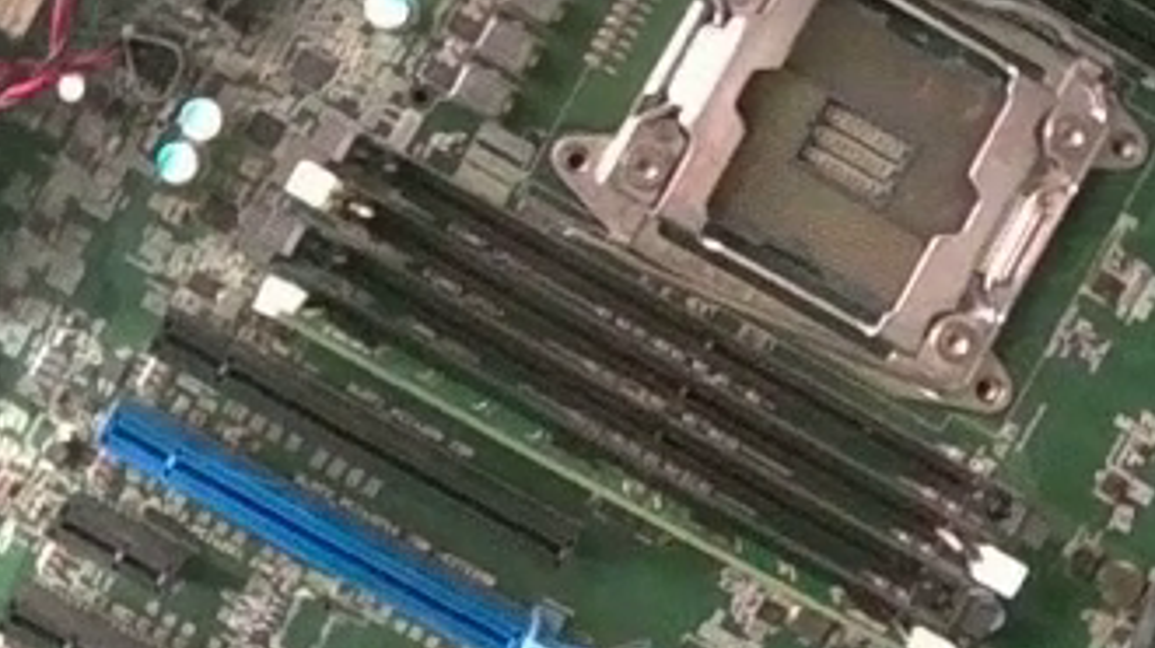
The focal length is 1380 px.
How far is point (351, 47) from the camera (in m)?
0.271
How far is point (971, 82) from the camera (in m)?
0.275
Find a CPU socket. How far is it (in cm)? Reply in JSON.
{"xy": [862, 145], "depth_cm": 27.5}
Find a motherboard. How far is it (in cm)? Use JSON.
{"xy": [712, 190], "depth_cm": 27.3}
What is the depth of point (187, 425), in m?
0.272
